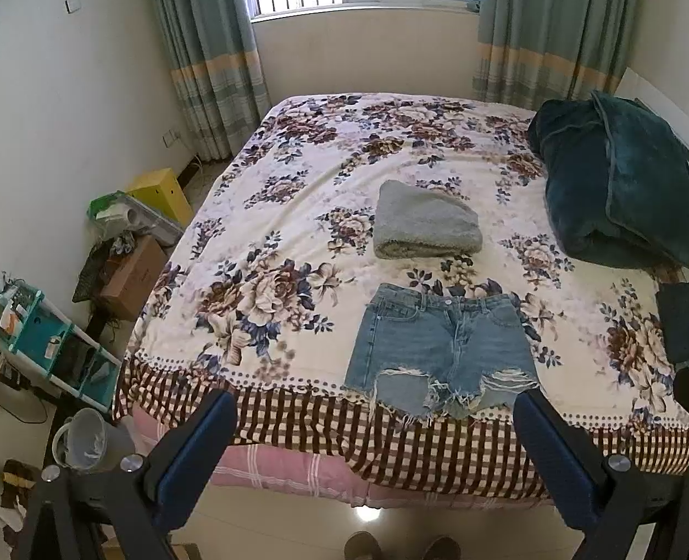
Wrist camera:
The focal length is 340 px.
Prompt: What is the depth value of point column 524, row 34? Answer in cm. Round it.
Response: 129

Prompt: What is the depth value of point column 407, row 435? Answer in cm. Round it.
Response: 67

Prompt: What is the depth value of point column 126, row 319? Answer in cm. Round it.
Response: 159

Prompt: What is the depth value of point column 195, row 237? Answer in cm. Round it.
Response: 118

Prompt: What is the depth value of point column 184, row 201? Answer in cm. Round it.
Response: 195

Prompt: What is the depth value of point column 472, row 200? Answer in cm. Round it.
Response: 112

